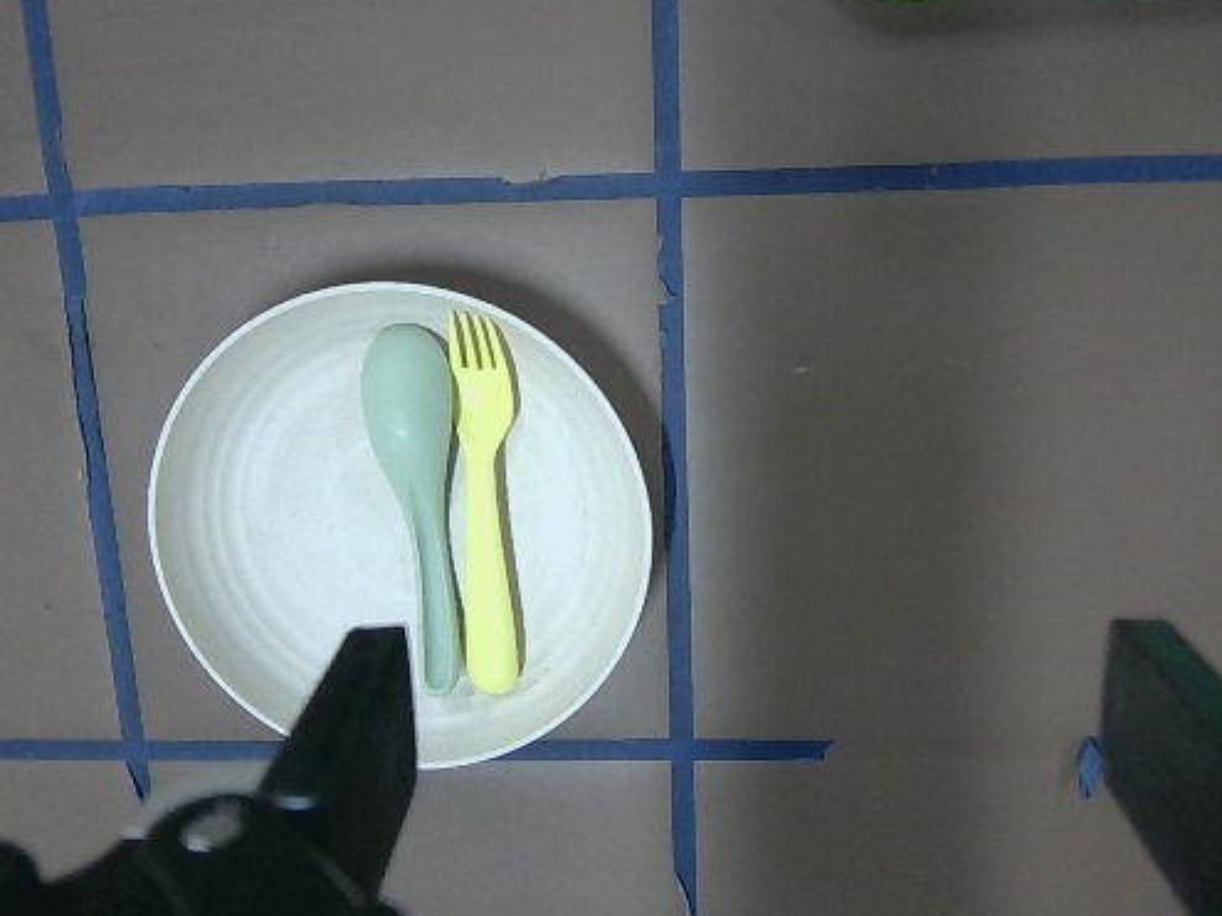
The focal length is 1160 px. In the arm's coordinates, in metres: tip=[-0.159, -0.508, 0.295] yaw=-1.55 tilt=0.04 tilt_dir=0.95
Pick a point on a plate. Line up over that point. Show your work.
Plate: at (275, 524)
Where the gripper would land: (741, 333)
Offset right in the picture ≈ -0.192 m
Offset up in the picture ≈ -0.078 m
Picture right, in the arm's axes = (cos(yaw), sin(yaw)) = (cos(-1.55), sin(-1.55)) = (0.021, -1.000)
Picture up, in the arm's axes = (-sin(yaw), cos(yaw)) = (1.000, 0.021)
Move = offset right × picture right + offset up × picture up = -0.192 × (0.021, -1.000) + (-0.078) × (1.000, 0.021) = (-0.082, 0.190) m
Target = tip + move = (-0.159, -0.508) + (-0.082, 0.190) = (-0.241, -0.318) m
Distance to move = √((-0.082)² + 0.190²) = 0.207 m
Lined up before moving (within 0.02 m)? 0.207 ≥ 0.02, so no
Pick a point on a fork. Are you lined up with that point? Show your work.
Fork: at (480, 359)
Where the gripper would land: (741, 333)
Offset right in the picture ≈ -0.101 m
Offset up in the picture ≈ -0.008 m
Picture right, in the arm's axes = (cos(yaw), sin(yaw)) = (cos(-1.55), sin(-1.55)) = (0.021, -1.000)
Picture up, in the arm's axes = (-sin(yaw), cos(yaw)) = (1.000, 0.021)
Move = offset right × picture right + offset up × picture up = -0.101 × (0.021, -1.000) + (-0.008) × (1.000, 0.021) = (-0.010, 0.101) m
Target = tip + move = (-0.159, -0.508) + (-0.010, 0.101) = (-0.169, -0.407) m
Distance to move = √((-0.010)² + 0.101²) = 0.101 m
Lined up (within 0.02 m)? 0.101 ≥ 0.02, so no
